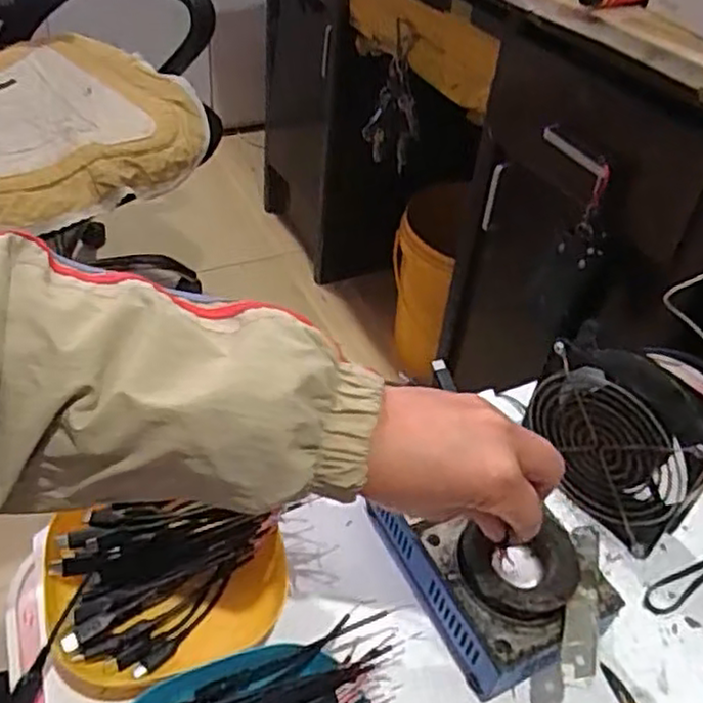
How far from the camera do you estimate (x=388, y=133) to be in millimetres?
1053

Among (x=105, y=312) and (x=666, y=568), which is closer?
(x=105, y=312)

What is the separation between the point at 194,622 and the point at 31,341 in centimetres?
21.6

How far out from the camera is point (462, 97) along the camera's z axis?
91.5 cm

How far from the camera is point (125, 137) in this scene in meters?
0.976

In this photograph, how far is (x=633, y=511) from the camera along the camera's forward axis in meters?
0.511

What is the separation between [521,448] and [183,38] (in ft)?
3.412

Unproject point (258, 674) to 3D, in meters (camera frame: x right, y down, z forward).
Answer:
(-0.053, 0.173, 0.410)

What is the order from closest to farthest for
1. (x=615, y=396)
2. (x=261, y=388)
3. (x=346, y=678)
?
1. (x=261, y=388)
2. (x=346, y=678)
3. (x=615, y=396)

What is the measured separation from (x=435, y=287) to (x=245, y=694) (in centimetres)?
83.7

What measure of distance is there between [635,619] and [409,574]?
15.1cm

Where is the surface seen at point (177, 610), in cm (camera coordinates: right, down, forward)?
(-10.7, 15.3, 44.6)

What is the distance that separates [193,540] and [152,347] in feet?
0.587

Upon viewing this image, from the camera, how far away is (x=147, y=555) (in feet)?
1.490

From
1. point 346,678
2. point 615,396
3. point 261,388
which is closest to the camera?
point 261,388

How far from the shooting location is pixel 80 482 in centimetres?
34.5

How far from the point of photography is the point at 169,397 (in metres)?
0.318

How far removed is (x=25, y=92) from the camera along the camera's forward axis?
104.0 cm

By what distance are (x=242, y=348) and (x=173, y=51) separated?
1021 mm

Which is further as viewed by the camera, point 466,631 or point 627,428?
point 627,428

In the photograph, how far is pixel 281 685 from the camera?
0.407 m

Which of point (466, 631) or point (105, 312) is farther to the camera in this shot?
point (466, 631)

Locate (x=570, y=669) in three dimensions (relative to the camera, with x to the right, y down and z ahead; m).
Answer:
(0.115, 0.167, 0.411)
